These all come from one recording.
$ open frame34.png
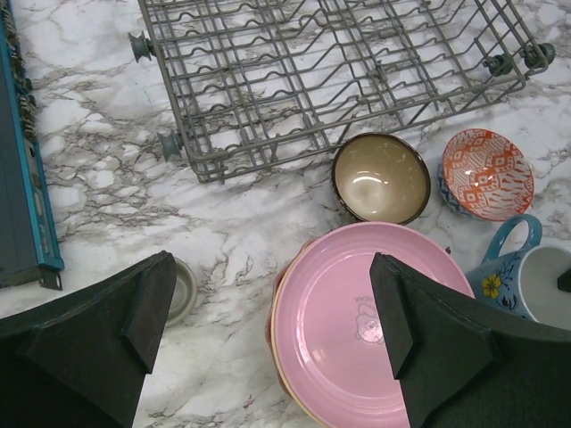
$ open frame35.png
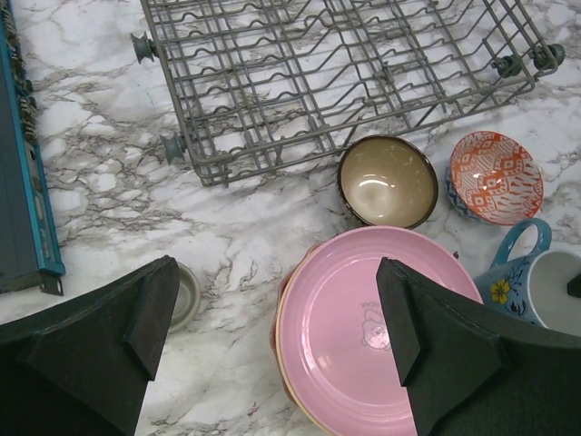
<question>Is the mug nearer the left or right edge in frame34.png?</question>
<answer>Right</answer>
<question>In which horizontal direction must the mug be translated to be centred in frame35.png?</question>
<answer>Left</answer>
